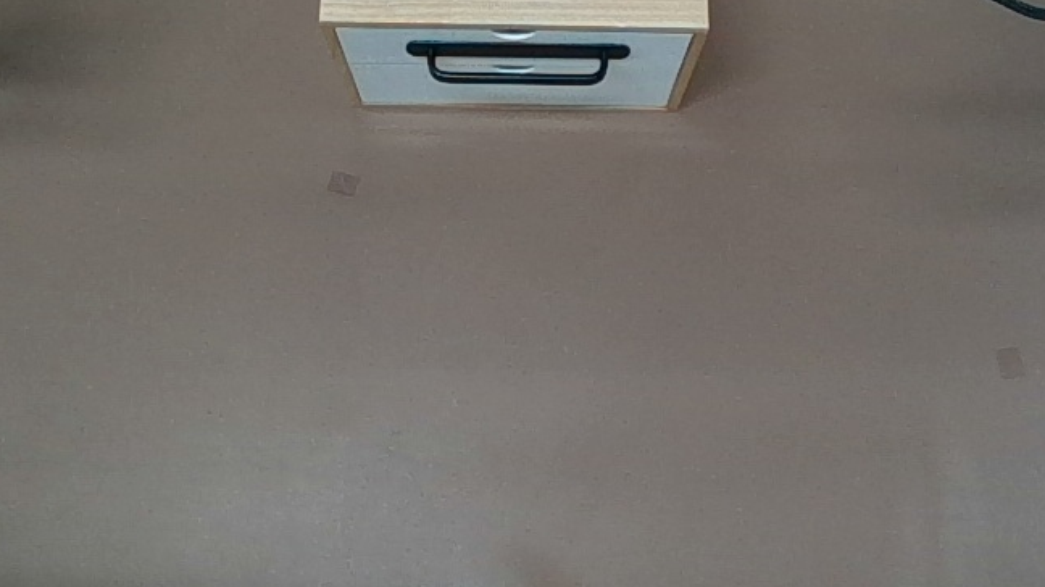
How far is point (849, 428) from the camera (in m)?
1.031
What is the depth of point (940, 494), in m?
1.003
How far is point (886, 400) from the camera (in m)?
1.039
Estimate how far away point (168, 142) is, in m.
1.129
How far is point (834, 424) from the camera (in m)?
1.029
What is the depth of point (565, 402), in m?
1.040
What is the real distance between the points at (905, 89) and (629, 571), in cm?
58.5
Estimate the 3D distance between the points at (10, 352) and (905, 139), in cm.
95.2
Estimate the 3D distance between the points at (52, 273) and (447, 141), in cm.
43.0
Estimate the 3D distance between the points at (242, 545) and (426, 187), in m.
0.392
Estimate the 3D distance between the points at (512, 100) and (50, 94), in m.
0.503
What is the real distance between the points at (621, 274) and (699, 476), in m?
0.210
